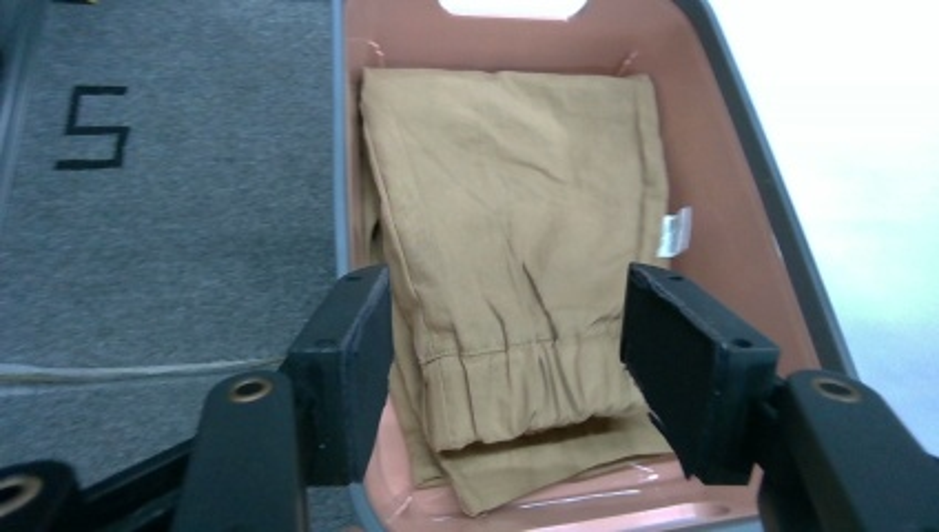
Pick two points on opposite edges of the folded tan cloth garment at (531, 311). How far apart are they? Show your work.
Physical span ≈ 23.2 cm
Edges: (505, 72), (551, 484)
Span in the image = √((551 − 505)² + (484 − 72)²) = 415 px
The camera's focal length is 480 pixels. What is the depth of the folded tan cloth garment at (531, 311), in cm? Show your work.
Distance = focal length × physical span / span in the image = 480 × 23.2 / 415 = 26.8 cm
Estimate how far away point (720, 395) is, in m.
0.072
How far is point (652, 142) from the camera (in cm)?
28.3
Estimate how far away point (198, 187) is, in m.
0.977
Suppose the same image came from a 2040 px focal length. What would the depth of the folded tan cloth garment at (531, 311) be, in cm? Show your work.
Distance = focal length × physical span / span in the image = 2040 × 23.2 / 415 = 114.0 cm
